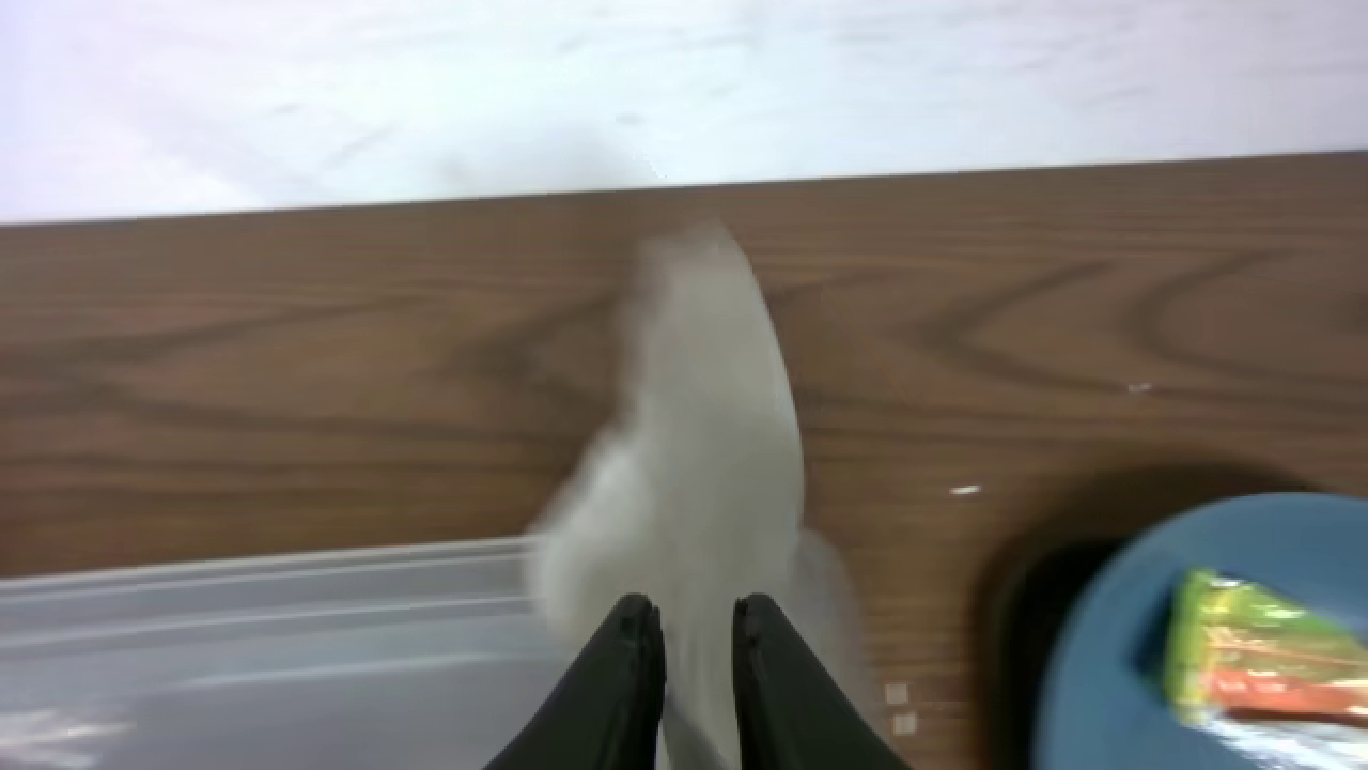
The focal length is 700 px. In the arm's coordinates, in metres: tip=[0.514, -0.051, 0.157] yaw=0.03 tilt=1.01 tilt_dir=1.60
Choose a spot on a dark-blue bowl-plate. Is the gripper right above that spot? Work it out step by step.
Dark-blue bowl-plate: at (1285, 542)
Going straight down, the gripper lands at: (682, 742)
Offset right in the image ≈ 0.193 m
Offset up in the image ≈ 0.054 m
Image right, in the arm's axes = (cos(yaw), sin(yaw)) = (cos(0.03), sin(0.03)) = (1.000, 0.030)
Image up, in the arm's axes = (-sin(yaw), cos(yaw)) = (-0.030, 1.000)
Move = offset right * image right + offset up * image up = 0.193 * (1.000, 0.030) + 0.054 * (-0.030, 1.000) = (0.191, 0.060) m
Goal = tip + move = (0.514, -0.051) + (0.191, 0.060) = (0.705, 0.009) m
Length of the move = sqrt(0.191^2 + 0.060^2) = 0.200 m
Lined up (within 0.02 m)? 0.200 >= 0.02, so no
